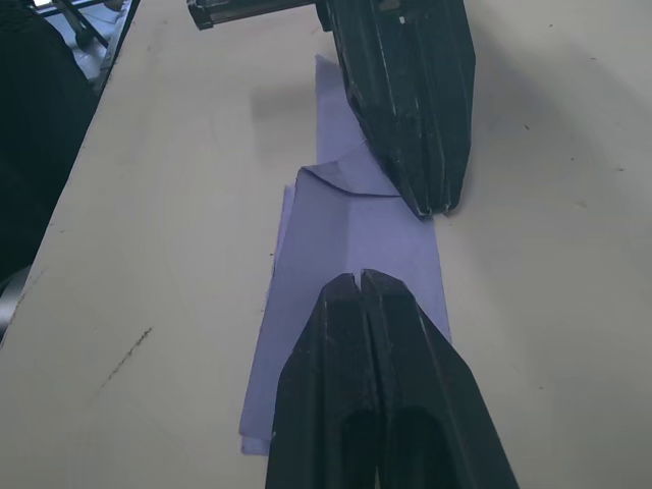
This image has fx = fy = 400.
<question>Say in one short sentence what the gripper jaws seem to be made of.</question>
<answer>They seem to be made of hard, dark plastic.</answer>
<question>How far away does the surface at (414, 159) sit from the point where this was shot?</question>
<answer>0.103 m</answer>
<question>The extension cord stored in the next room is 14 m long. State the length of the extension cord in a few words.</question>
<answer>14 m long</answer>
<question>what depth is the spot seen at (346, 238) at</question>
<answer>0.112 m</answer>
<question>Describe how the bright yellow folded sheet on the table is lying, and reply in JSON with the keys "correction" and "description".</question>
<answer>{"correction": "The folded sheet is purple, not bright yellow.", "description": "It lies flat on the table with a fold across it, partly under the gripper jaws."}</answer>
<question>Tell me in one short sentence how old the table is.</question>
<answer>I can't tell the table's age from the photo.</answer>
